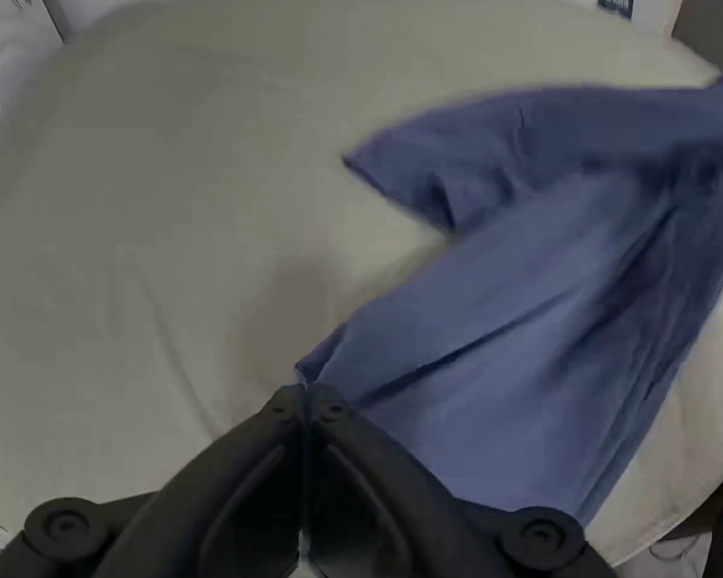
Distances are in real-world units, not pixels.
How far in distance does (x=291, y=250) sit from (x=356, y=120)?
0.162m

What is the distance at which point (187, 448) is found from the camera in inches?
7.72

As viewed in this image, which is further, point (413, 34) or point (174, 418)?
point (413, 34)

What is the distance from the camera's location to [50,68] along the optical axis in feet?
1.444

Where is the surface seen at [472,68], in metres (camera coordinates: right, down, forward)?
(0.159, -0.285, 0.382)

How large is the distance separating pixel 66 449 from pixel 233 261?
0.210 m

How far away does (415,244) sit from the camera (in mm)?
263

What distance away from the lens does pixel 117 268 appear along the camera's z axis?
24.6cm

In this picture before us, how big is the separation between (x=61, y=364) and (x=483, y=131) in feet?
1.459

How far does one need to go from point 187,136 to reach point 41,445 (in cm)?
33.6

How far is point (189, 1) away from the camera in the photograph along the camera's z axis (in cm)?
56.3

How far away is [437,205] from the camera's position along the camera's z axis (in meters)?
0.275

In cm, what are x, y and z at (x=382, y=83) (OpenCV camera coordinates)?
(3.1, -23.6, 35.2)

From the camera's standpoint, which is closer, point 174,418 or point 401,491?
point 401,491

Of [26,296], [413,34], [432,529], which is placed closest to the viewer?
[432,529]

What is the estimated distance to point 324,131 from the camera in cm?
31.2

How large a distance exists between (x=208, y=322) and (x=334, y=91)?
28.4 cm

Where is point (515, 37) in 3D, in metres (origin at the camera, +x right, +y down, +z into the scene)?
(0.287, -0.419, 0.455)

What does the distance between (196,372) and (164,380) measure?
0.027m

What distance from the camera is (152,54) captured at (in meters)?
0.409

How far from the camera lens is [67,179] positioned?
11.35 inches

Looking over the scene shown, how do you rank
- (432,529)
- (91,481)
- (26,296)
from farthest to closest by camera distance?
(26,296)
(91,481)
(432,529)
